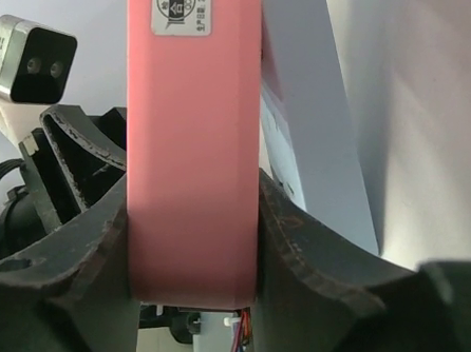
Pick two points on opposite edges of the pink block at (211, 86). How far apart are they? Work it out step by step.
Actual size ≈ 2.9 cm
Edges: (128, 86), (259, 86)
Size in pixels = 259 - 128 = 131 px
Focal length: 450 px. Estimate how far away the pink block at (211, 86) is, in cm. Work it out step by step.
Distance from the camera = focal length × actual size / size in pixels = 450 × 2.9 / 131 = 10.0 cm
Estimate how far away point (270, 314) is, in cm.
9.4
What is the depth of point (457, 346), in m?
0.033
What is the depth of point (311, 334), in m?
0.062
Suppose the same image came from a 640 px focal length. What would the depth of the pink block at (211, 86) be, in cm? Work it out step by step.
Distance from the camera = focal length × actual size / size in pixels = 640 × 2.9 / 131 = 14.2 cm
